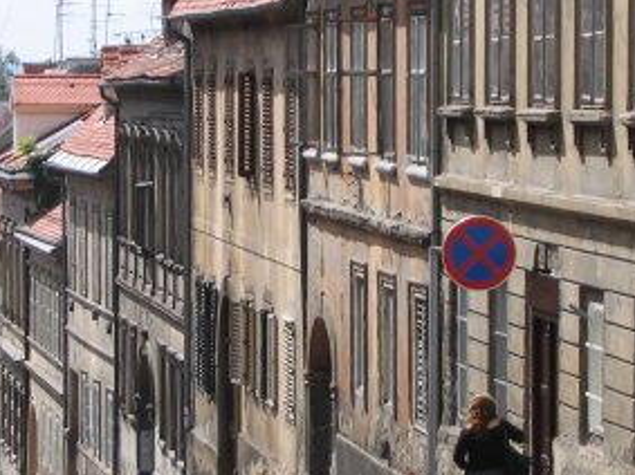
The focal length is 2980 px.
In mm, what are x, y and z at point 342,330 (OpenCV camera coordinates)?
(320, 1208, 38690)

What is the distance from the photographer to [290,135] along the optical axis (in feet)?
142

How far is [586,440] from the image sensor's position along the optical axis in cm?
2619

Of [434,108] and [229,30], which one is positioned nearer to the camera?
[434,108]

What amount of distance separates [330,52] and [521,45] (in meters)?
11.7

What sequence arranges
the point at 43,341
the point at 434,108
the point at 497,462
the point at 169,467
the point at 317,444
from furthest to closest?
the point at 43,341, the point at 169,467, the point at 317,444, the point at 434,108, the point at 497,462

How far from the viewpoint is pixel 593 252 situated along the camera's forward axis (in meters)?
25.6

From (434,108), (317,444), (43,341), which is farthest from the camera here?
(43,341)

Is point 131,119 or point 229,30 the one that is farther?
point 131,119

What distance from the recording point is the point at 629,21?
24430 mm

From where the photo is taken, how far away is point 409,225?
111 ft

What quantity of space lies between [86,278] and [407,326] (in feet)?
119

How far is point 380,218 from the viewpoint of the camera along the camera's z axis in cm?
3574

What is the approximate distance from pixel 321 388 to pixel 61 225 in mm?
34417

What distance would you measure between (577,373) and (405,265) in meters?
8.36

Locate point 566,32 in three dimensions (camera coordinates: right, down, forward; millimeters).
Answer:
(2211, -1823, 26440)

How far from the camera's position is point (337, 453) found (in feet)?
127

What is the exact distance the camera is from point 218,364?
4965 centimetres

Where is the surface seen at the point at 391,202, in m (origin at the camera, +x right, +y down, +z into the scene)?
(0.88, -0.41, 35.24)

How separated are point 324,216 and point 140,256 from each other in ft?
68.3

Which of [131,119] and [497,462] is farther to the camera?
[131,119]

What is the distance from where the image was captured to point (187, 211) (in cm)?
5374

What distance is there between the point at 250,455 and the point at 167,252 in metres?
10.3
